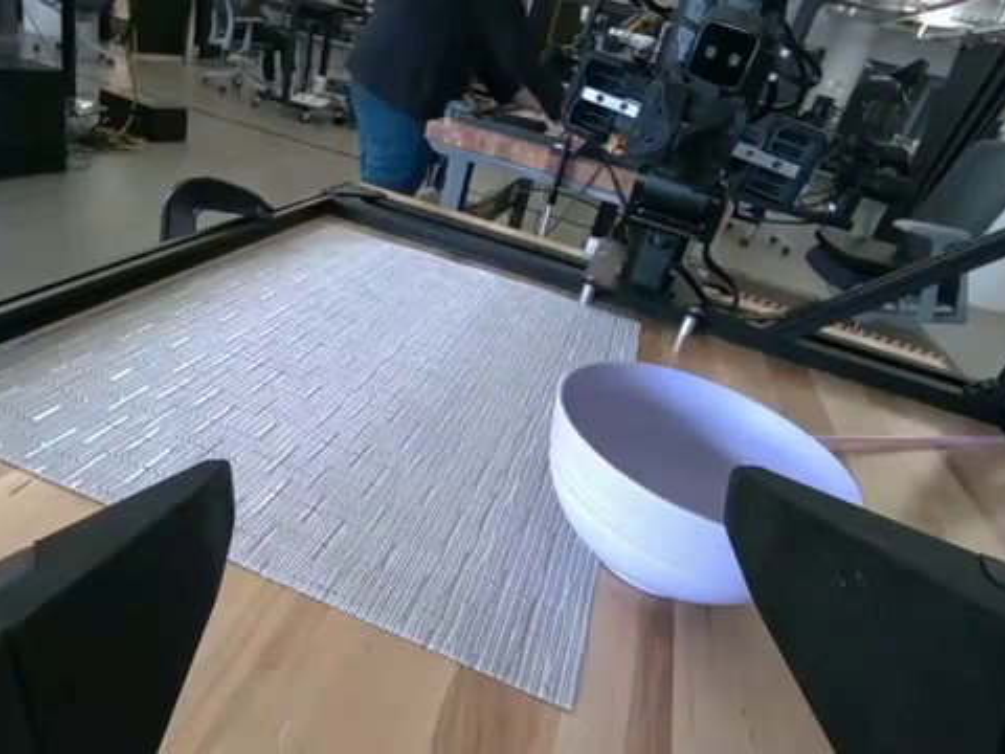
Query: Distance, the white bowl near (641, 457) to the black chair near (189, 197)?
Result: About 0.486 m.
